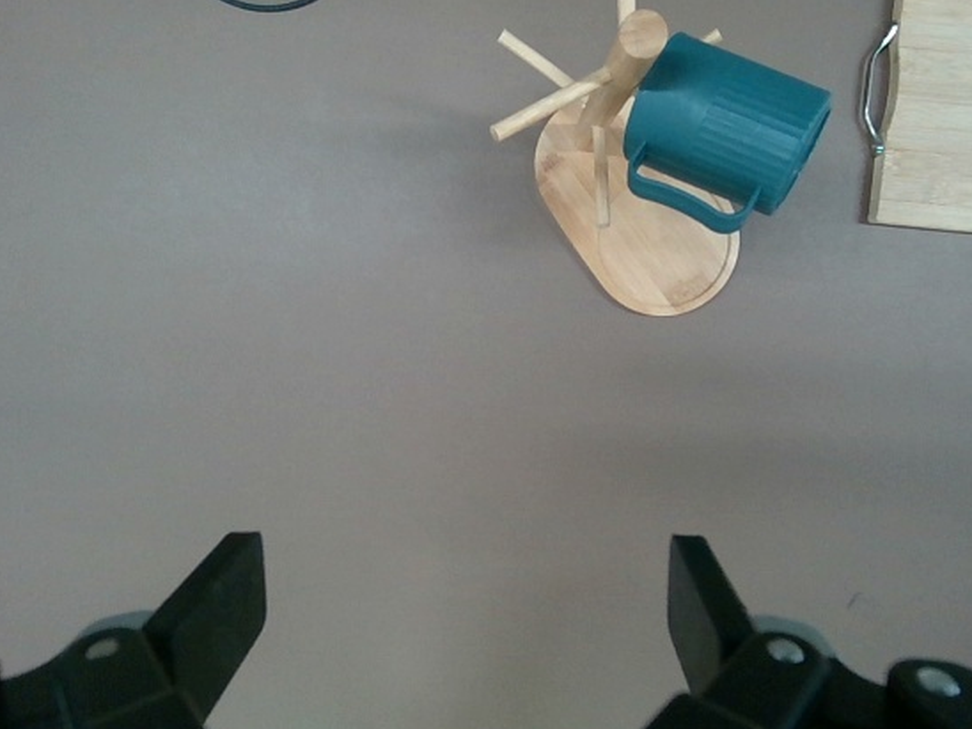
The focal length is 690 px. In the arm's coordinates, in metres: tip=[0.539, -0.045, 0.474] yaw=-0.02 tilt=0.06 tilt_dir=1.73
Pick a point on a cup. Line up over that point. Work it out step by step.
Cup: pixel (724, 130)
Spot straight below the gripper: (504, 366)
Gap right in the picture ≈ 0.128 m
Gap up in the picture ≈ 0.156 m
Picture right, in the arm's axes = (cos(yaw), sin(yaw)) = (cos(-0.02), sin(-0.02)) = (1.000, -0.020)
Picture up, in the arm's axes = (-sin(yaw), cos(yaw)) = (0.020, 1.000)
Move = gap right × picture right + gap up × picture up = 0.128 × (1.000, -0.020) + 0.156 × (0.020, 1.000) = (0.131, 0.153) m
New position = tip + move = (0.539, -0.045) + (0.131, 0.153) = (0.670, 0.108) m
Length of the move = √(0.131² + 0.153²) = 0.201 m
Lined up before the move (within 0.02 m)? 0.201 ≥ 0.02, so no
